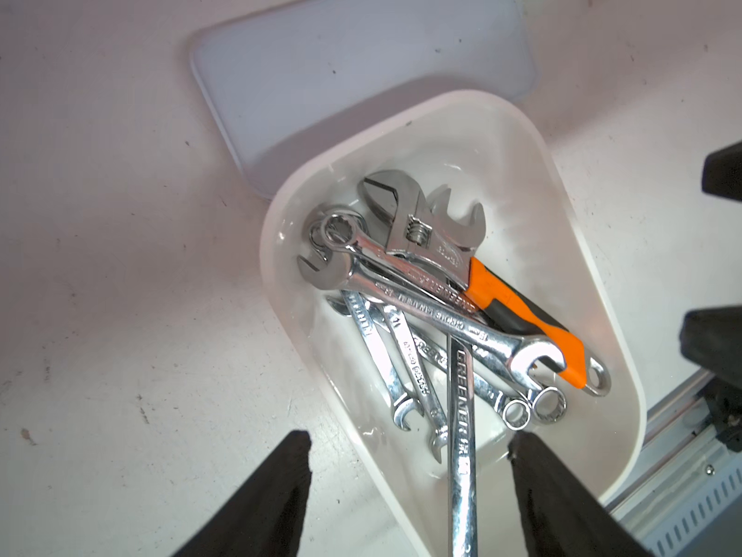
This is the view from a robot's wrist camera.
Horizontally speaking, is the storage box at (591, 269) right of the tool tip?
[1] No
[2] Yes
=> [2]
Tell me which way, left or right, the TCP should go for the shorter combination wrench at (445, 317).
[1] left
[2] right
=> [2]
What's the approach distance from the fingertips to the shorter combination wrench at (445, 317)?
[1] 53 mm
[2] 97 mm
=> [2]
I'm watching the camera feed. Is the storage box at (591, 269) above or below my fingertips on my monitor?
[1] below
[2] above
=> [2]
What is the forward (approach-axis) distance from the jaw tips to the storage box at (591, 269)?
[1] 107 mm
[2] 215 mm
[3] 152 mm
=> [1]
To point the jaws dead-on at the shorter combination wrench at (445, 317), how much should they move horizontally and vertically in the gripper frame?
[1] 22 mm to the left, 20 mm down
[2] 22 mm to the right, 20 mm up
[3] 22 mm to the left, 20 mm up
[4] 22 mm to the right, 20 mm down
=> [4]
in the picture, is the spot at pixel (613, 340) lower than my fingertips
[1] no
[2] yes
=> [1]
